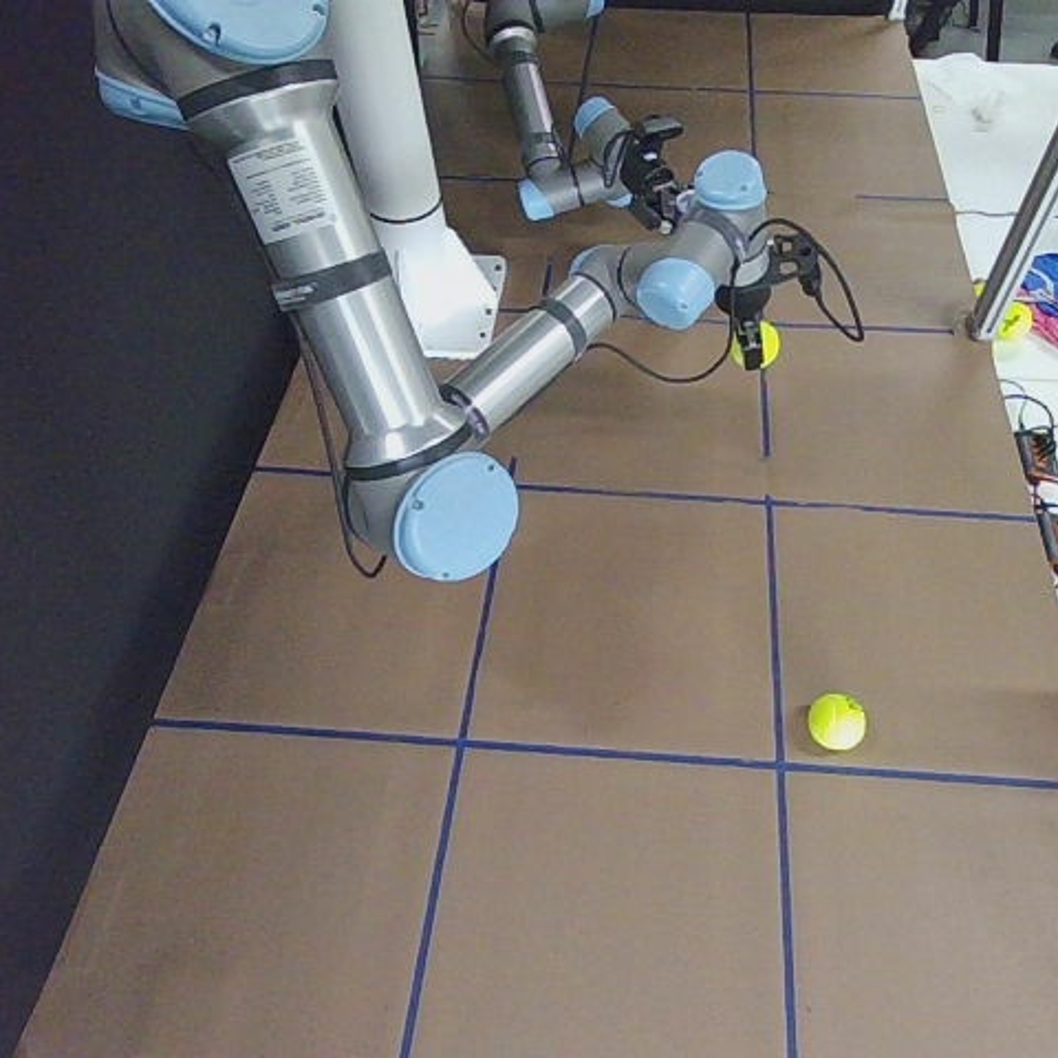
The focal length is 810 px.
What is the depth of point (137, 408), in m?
1.09
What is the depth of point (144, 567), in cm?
116.0
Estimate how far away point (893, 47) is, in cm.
206.2
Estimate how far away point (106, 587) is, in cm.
106.6
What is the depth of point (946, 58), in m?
2.17
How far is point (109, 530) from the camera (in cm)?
105.9
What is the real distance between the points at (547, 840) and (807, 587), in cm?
49.2
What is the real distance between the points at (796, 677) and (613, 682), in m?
0.24
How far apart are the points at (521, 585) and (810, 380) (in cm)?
61.9
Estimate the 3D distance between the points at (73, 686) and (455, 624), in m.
0.47
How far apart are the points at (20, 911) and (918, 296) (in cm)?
163.6
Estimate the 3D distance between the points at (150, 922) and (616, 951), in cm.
52.1
